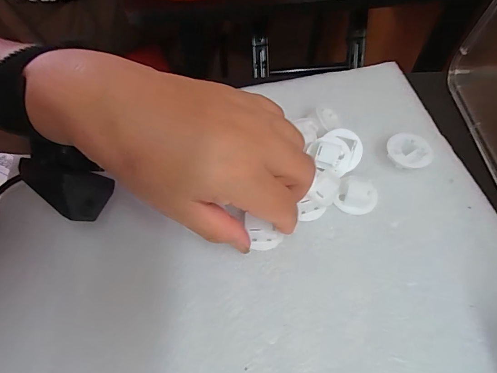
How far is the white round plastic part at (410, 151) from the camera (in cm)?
25.4
